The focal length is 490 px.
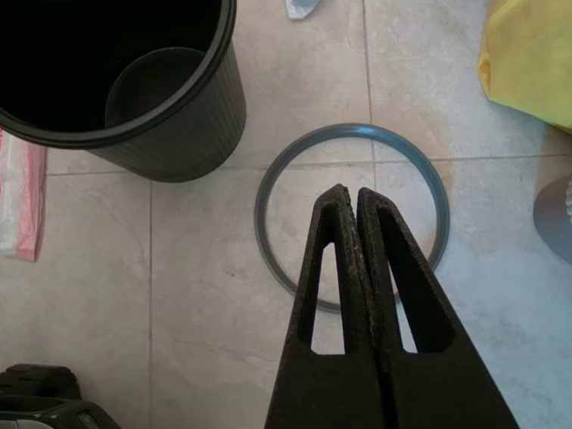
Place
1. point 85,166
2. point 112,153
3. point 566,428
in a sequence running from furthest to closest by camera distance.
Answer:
point 85,166 > point 566,428 > point 112,153

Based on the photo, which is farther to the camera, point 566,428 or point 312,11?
point 312,11

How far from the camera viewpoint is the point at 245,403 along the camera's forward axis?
0.634 m

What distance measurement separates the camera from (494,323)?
62.8cm

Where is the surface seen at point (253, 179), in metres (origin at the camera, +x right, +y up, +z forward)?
(-0.046, 0.049, 0.680)

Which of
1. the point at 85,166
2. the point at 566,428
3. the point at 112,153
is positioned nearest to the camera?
the point at 112,153

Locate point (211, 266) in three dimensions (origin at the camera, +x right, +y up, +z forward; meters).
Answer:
(-0.101, -0.070, 0.666)

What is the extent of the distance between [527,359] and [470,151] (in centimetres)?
28.7

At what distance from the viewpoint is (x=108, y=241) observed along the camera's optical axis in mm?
678

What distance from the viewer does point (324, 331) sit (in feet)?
2.094

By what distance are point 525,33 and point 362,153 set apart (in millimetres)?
247

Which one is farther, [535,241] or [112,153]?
[535,241]

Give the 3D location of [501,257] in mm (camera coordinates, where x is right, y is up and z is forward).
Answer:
(288, -57, 639)

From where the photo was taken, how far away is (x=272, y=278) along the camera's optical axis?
659 mm

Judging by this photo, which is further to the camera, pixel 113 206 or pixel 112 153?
pixel 113 206

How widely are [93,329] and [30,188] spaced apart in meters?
0.206

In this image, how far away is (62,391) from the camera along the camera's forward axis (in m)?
0.595

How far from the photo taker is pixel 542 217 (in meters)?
0.618

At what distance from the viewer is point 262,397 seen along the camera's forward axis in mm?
633

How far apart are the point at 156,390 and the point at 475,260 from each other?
0.454 metres

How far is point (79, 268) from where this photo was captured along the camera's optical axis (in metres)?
0.674

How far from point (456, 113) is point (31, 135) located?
0.518 meters

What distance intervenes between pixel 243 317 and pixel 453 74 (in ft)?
1.454
